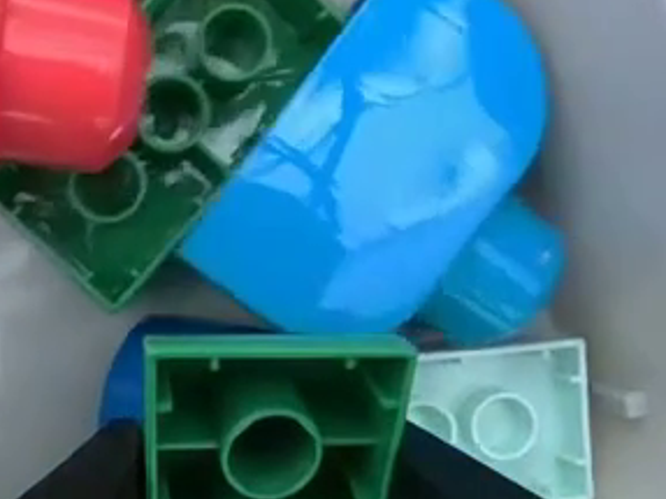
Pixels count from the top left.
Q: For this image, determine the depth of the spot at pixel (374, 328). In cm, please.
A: 11.8 centimeters
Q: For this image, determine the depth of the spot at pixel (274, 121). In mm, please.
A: 116 millimeters
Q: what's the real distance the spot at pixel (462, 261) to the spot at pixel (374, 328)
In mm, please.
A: 19 millimeters
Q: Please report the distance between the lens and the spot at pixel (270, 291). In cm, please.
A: 11.5 centimeters
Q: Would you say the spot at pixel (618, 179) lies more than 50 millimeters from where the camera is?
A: yes
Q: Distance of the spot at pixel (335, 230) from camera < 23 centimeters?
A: yes
